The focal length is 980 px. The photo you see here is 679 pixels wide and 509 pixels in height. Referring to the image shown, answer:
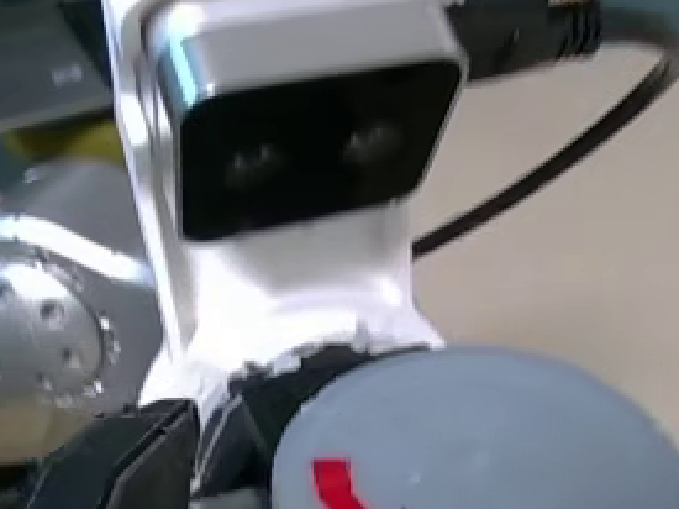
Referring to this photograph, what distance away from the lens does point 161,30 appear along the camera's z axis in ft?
0.550

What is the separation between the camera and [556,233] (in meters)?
0.508

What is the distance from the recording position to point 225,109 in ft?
0.528

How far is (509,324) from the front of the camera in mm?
440

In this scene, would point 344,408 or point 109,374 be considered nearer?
point 344,408

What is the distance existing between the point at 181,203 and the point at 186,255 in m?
0.022

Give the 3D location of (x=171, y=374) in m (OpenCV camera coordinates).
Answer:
(-0.036, 0.026, 0.208)

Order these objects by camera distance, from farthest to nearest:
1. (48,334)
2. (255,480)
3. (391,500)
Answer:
(48,334) → (255,480) → (391,500)

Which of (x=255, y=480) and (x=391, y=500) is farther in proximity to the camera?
(x=255, y=480)

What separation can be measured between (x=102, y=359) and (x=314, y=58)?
0.137m

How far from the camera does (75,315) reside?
0.262 meters

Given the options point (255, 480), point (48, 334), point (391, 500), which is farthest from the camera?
point (48, 334)

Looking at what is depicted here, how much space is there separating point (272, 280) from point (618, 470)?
9.7 cm

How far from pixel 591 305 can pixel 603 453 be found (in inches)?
13.06

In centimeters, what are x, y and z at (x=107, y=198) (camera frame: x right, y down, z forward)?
(-6.3, -1.4, 27.4)

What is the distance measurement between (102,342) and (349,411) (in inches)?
5.80

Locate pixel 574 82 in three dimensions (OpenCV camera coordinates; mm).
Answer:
(163, -118, 685)

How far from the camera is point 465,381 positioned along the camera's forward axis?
0.460 feet

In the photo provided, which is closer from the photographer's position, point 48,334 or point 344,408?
point 344,408

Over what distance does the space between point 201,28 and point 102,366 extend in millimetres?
133

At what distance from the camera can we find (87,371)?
0.272 metres

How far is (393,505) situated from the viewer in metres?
0.118

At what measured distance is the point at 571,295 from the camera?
454mm
